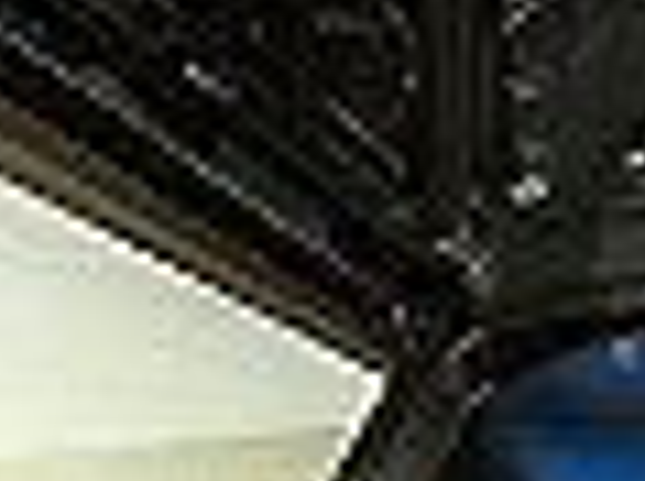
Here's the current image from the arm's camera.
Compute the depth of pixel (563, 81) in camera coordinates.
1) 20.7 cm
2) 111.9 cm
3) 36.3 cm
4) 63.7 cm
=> 4) 63.7 cm
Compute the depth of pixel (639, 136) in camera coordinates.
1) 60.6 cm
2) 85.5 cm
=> 1) 60.6 cm
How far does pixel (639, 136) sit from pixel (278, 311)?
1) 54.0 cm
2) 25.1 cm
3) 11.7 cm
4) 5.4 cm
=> 2) 25.1 cm
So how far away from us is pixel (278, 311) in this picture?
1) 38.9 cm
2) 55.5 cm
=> 2) 55.5 cm
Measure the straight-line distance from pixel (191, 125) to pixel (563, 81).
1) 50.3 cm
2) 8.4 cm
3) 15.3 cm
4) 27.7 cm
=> 4) 27.7 cm
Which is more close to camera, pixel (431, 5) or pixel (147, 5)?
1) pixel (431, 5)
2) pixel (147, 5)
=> 2) pixel (147, 5)
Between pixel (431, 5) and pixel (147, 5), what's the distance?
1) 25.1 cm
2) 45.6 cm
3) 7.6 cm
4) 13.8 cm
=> 1) 25.1 cm
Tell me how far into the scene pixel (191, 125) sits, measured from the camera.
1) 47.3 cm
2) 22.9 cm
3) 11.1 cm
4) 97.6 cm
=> 1) 47.3 cm
